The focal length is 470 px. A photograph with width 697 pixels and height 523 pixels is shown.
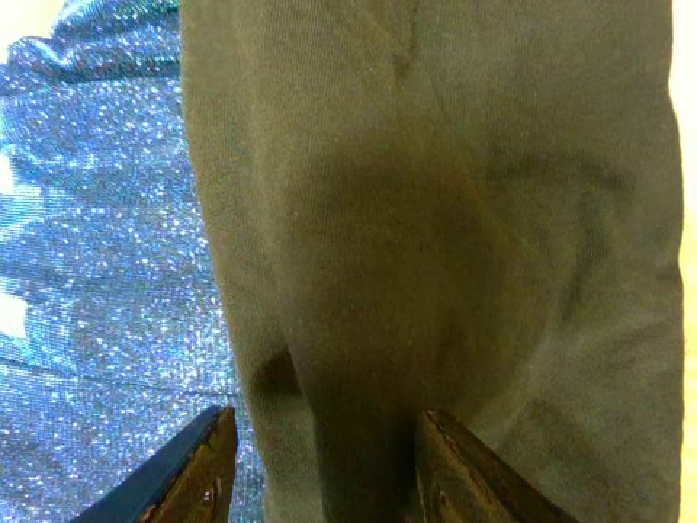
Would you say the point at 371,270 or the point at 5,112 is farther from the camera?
the point at 5,112

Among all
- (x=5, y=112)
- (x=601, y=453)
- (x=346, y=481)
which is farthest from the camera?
(x=5, y=112)

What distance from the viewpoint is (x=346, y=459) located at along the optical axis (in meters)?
0.099

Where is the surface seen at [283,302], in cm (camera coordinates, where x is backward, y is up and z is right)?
(-10.4, -0.9, -1.4)

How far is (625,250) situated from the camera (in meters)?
0.135

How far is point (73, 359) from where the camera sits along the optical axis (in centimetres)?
13.6

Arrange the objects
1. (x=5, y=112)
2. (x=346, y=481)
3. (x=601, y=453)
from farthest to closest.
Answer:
(x=5, y=112), (x=601, y=453), (x=346, y=481)

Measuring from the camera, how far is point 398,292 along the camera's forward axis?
0.346ft

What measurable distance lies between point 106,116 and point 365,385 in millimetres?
107

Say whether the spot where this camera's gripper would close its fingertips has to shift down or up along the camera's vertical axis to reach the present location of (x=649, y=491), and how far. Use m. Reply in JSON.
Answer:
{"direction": "down", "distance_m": 0.025}

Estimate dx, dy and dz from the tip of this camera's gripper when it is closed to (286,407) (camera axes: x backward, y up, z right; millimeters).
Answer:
(-17, 0, -10)

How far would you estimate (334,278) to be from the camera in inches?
3.92

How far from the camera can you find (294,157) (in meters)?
0.100

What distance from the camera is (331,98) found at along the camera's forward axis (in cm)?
10.1

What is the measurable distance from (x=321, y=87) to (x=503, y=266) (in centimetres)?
6.5

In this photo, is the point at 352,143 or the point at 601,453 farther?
the point at 601,453

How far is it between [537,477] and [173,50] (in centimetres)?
15.4

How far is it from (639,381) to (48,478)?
0.175m

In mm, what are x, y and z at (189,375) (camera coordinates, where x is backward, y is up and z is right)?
(-128, -32, -44)

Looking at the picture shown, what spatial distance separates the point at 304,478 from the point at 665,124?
137mm

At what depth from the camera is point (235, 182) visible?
0.108m

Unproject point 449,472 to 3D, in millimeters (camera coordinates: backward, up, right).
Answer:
(-75, -33, 16)

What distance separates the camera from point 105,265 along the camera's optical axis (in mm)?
134

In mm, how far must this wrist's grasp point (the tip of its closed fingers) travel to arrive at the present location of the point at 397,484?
21

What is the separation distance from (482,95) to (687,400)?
4.84 inches

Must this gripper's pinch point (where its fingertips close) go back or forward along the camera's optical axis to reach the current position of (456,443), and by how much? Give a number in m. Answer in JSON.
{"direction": "back", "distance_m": 0.019}

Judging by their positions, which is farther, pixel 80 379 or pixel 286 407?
pixel 80 379
